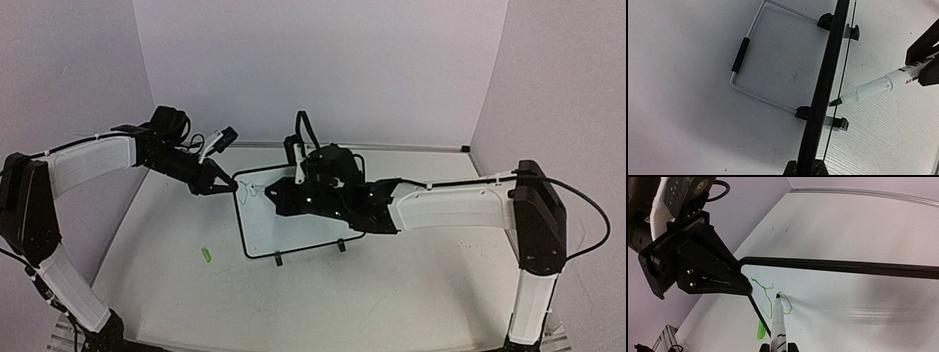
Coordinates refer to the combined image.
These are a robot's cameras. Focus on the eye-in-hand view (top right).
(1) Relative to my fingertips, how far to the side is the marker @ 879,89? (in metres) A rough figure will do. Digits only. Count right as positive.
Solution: 0.04
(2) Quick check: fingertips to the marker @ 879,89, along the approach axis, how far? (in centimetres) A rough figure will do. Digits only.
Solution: 3
